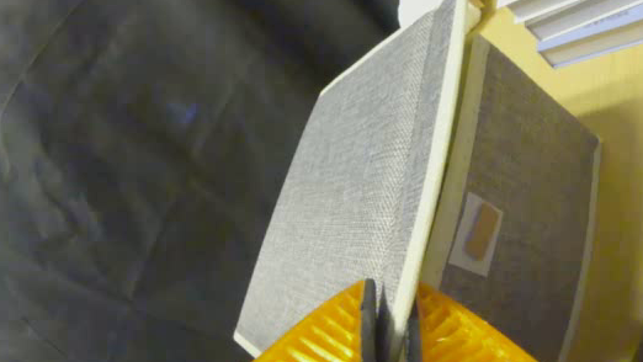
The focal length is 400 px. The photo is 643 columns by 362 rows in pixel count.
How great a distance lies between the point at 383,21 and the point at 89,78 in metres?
0.693

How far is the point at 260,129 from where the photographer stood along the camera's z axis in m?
0.816

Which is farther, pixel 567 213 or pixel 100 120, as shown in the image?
pixel 100 120

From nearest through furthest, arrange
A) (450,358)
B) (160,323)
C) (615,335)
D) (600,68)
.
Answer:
1. (450,358)
2. (615,335)
3. (600,68)
4. (160,323)

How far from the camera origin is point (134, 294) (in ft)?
2.377

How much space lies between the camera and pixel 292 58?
0.828 m

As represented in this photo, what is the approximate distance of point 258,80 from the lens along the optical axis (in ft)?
2.628

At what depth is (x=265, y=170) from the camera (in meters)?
0.826

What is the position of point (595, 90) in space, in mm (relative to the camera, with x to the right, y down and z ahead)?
(257, -93, 309)

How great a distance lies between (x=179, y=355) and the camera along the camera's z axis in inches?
29.98

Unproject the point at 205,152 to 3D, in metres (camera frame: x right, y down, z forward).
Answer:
(-0.230, -0.059, 0.773)

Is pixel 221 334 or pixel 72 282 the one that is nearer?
pixel 72 282

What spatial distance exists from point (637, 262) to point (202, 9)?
843mm

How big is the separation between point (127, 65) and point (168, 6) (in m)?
0.160

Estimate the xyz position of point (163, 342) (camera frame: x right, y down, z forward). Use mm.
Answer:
(-346, 397, 749)

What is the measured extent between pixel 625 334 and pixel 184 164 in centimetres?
74.3

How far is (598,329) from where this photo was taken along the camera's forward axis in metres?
0.225

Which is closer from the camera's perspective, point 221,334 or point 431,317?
point 431,317

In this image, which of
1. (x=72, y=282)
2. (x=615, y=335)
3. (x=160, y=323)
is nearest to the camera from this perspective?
(x=615, y=335)

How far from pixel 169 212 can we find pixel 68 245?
0.231 metres

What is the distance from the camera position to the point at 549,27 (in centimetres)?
32.5

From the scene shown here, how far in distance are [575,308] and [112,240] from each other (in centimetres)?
74.7

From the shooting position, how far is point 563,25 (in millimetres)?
314
